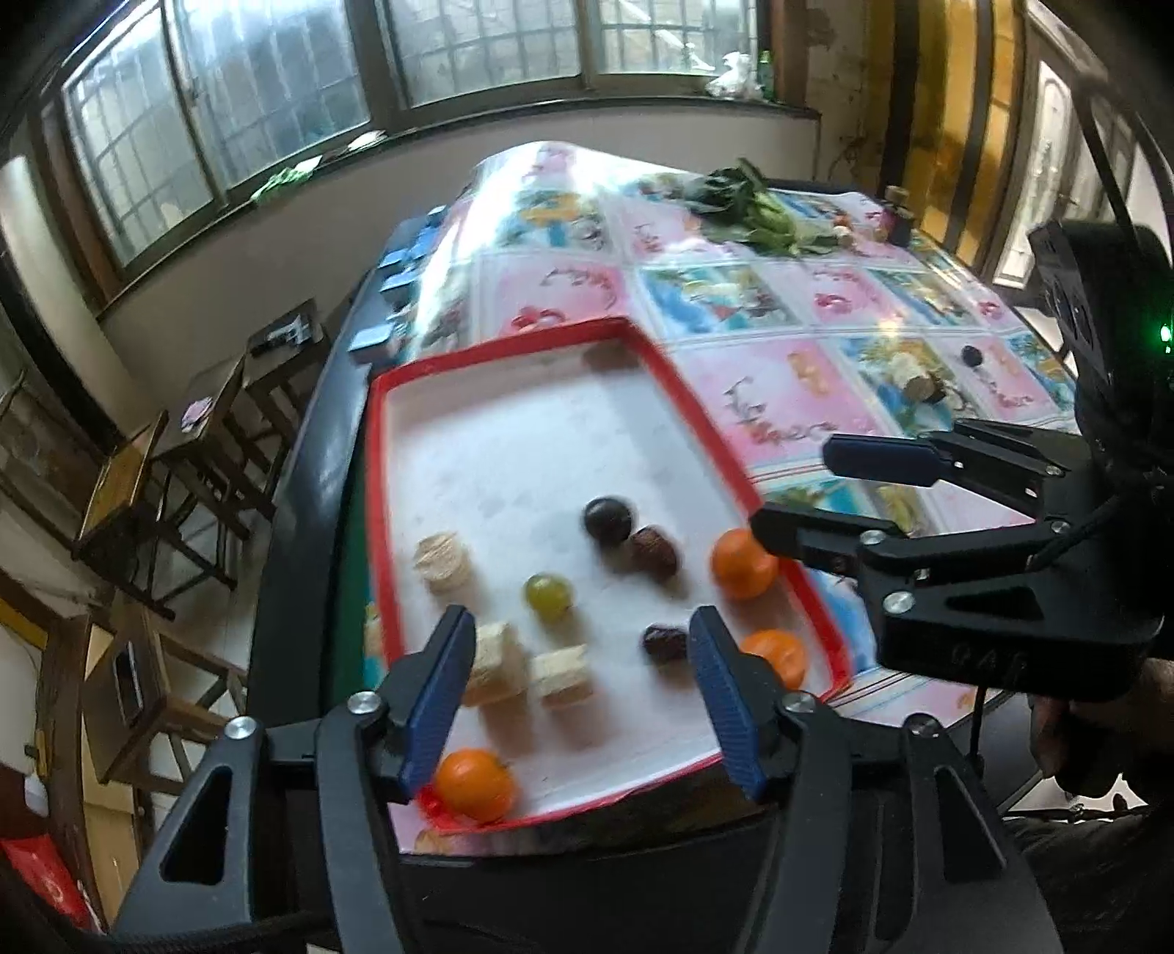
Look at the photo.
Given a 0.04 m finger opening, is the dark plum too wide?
Nope.
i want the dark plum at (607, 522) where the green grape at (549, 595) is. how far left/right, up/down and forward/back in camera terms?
Left: 0.029 m; down: 0.034 m; back: 0.021 m.
